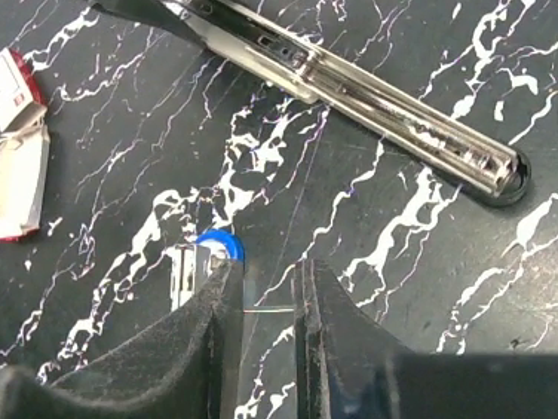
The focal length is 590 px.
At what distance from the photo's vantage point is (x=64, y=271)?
0.415 metres

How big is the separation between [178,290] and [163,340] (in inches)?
9.99

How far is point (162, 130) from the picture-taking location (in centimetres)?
40.9

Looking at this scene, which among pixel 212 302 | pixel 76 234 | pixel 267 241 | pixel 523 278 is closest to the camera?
pixel 212 302

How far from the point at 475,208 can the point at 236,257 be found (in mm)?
140

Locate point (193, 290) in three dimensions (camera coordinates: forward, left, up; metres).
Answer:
(0.327, 0.047, -0.045)

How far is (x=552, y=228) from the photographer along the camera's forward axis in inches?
11.24

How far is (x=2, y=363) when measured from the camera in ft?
1.378

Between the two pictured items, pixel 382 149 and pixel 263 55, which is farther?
pixel 263 55

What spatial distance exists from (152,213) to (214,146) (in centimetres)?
6.2

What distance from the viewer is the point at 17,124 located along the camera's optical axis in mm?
456

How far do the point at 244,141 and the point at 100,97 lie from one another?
0.443 ft

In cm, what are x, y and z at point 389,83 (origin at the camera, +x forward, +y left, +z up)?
(34.3, -6.6, 7.4)

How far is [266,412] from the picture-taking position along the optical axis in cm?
32.7

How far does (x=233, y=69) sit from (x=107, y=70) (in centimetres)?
11.2

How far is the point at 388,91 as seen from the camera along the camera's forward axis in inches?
13.12

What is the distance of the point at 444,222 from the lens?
0.310 m

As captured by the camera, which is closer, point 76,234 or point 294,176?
point 294,176

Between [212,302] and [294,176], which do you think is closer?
[212,302]

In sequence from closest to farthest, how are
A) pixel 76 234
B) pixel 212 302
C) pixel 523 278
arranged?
1. pixel 212 302
2. pixel 523 278
3. pixel 76 234

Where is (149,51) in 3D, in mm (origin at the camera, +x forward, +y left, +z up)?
(432, 95, 116)

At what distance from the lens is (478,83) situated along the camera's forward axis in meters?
0.320
